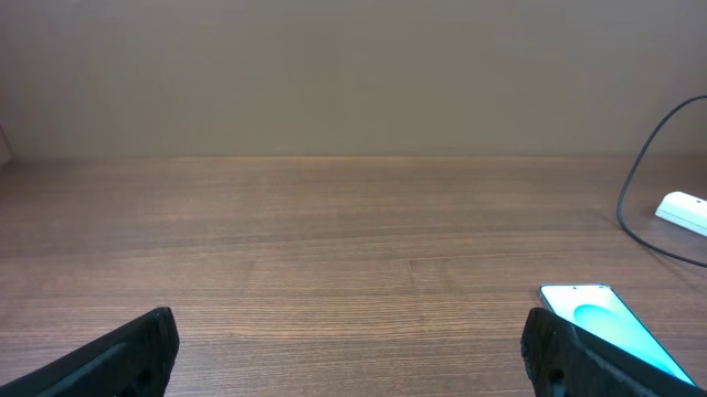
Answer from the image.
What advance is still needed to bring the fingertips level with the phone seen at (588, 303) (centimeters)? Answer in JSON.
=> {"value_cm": 18.0}
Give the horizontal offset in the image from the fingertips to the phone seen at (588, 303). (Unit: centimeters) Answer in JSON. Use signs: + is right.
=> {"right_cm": 21.4}
